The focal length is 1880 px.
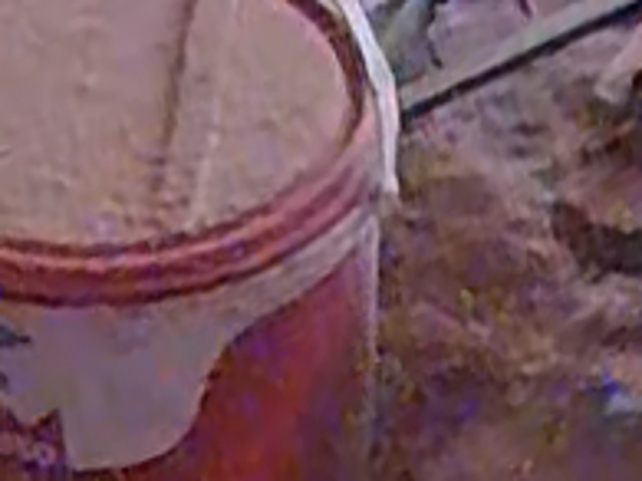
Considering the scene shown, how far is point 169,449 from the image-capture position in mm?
619

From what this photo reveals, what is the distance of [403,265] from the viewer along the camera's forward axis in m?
0.801

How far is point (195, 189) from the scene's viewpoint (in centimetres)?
57.8

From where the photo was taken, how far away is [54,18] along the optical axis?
64.4 cm

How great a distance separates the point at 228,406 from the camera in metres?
0.614

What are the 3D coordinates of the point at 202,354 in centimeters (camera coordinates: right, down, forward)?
(-3.7, 3.6, 59.3)

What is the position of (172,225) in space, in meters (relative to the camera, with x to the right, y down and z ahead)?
(-0.045, -0.004, 0.570)

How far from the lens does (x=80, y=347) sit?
1.920ft

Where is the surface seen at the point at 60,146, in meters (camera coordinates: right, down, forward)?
(-0.083, -0.030, 0.597)

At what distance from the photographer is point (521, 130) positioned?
87.3 cm

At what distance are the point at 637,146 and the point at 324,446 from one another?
157 millimetres

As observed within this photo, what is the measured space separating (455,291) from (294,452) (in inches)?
6.47

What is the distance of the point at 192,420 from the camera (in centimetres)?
61.2

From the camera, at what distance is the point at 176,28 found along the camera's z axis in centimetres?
64.9
